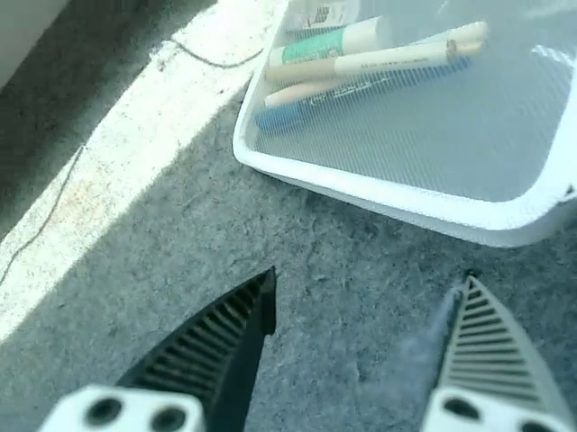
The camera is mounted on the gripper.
(1) camera to the spot at pixel column 192, row 112 distance pls
Solution: By my estimate, the spot at pixel column 192, row 112 is 31.7 cm from the camera.
(2) camera to the spot at pixel column 334, row 229 distance pls
Solution: By my estimate, the spot at pixel column 334, row 229 is 27.0 cm from the camera.
(3) camera to the spot at pixel column 107, row 250 distance pls
Solution: By my estimate, the spot at pixel column 107, row 250 is 32.4 cm from the camera.
(4) camera to the spot at pixel column 196, row 87 distance pls
Solution: By my estimate, the spot at pixel column 196, row 87 is 31.9 cm from the camera.
(5) camera to the spot at pixel column 297, row 364 distance pls
Solution: By my estimate, the spot at pixel column 297, row 364 is 26.5 cm from the camera.
(6) camera to the spot at pixel column 233, row 44 distance pls
Solution: By my estimate, the spot at pixel column 233, row 44 is 31.4 cm from the camera.
